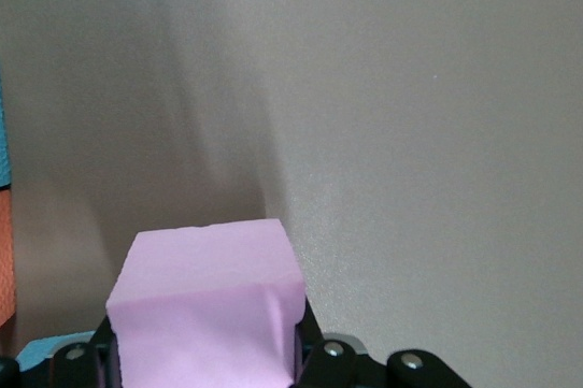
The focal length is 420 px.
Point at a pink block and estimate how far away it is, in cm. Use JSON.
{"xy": [207, 302], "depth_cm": 12.3}
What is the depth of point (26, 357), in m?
0.191
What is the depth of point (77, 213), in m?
0.197
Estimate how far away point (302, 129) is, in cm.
20.1
